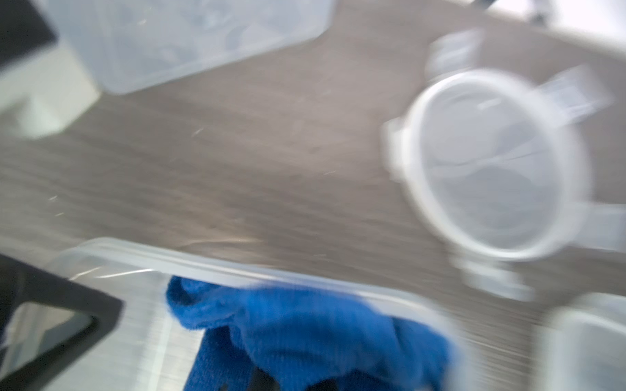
Prompt: Where in the image do you see a round lid, and how far from the camera (in cm)?
Response: <492, 163>, 20.0 centimeters

Prompt: what is distance of point <548, 101> to the camera
Report lengths in cm.
Response: Approx. 21.7 centimeters

Prompt: Between point <551, 151> and point <275, 372>, what's closest to the camera?
Response: Point <275, 372>

